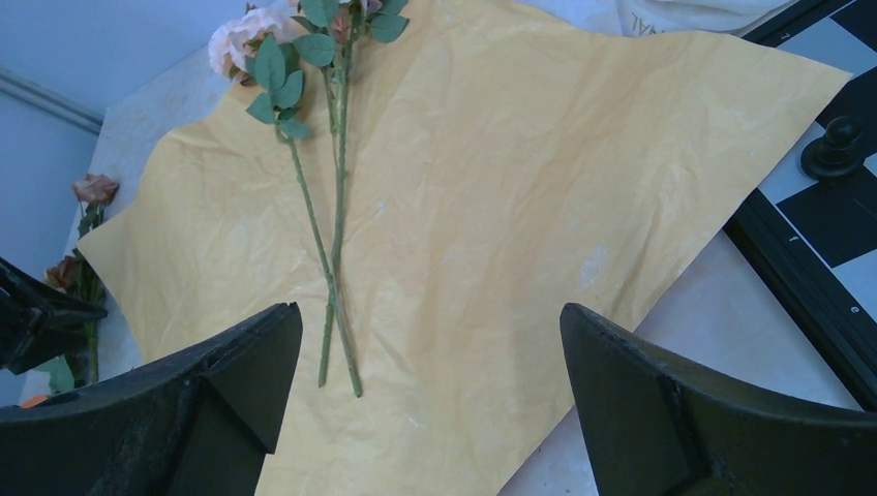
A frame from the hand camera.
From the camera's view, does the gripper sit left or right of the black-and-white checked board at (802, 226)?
left
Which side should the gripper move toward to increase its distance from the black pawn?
left
